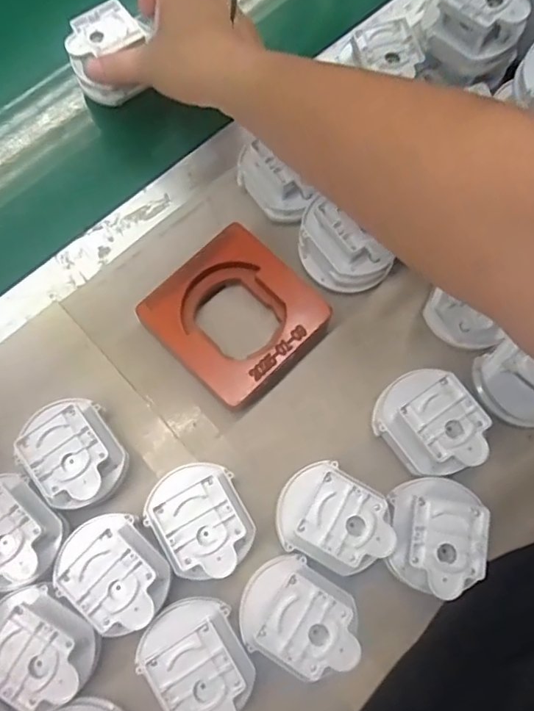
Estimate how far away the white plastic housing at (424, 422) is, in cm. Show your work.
Edges: (371, 422), (492, 422)
Actual size ≈ 8.0 cm
Size in the image = 492 − 371 = 121 px
Focal length ≈ 570 px
Distance = focal length × actual size ÷ size in the image = 570 × 8.0 ÷ 121 = 37.7 cm
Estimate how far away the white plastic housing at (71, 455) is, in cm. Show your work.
Edges: (43, 407), (100, 502)
Actual size ≈ 7.2 cm
Size in the image = √((100 − 43)² + (502 − 407)²) = 111 px
Distance = focal length × actual size ÷ size in the image = 570 × 7.2 ÷ 111 = 37.0 cm
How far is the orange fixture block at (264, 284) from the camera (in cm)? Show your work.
Edges: (182, 265), (288, 371)
Actual size ≈ 10.8 cm
Size in the image = √((288 − 182)² + (371 − 265)²) = 150 px
Distance = focal length × actual size ÷ size in the image = 570 × 10.8 ÷ 150 = 41.0 cm
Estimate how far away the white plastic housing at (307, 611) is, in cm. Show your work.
Edges: (299, 555), (299, 679)
Actual size ≈ 7.5 cm
Size in the image = 679 − 555 = 124 px
Distance = focal length × actual size ÷ size in the image = 570 × 7.5 ÷ 124 = 34.5 cm
